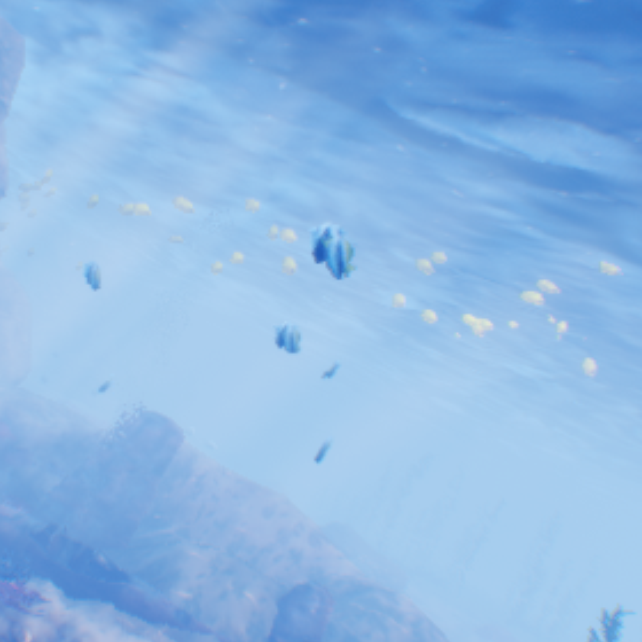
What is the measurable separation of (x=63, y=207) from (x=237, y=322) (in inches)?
1074

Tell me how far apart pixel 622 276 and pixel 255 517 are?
12.0m

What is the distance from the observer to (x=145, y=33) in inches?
707

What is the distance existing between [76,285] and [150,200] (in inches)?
1048

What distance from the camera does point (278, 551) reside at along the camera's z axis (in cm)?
2019

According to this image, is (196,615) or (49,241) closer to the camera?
(196,615)

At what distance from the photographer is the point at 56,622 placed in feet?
40.2

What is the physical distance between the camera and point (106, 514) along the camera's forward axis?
59.1 feet

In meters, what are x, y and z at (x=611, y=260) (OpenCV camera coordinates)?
(7.28, -1.64, 20.75)

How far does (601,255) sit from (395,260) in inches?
372

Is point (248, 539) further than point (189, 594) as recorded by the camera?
Yes

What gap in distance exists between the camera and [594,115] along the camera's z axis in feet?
47.2

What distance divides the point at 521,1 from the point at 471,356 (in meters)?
30.2

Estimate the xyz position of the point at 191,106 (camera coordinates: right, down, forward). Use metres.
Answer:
(-4.04, -6.53, 21.67)

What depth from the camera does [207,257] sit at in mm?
45969

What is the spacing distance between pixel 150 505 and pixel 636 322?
15941 mm

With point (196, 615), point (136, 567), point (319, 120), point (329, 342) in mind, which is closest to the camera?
point (196, 615)

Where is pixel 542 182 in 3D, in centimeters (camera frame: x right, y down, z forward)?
(484, -321, 1782)

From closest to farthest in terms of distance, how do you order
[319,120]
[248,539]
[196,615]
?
[196,615] → [319,120] → [248,539]

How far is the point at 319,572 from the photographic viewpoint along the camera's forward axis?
19787 mm

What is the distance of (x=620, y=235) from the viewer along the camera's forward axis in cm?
1900

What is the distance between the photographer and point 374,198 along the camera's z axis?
23186 millimetres

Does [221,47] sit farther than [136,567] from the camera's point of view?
Yes
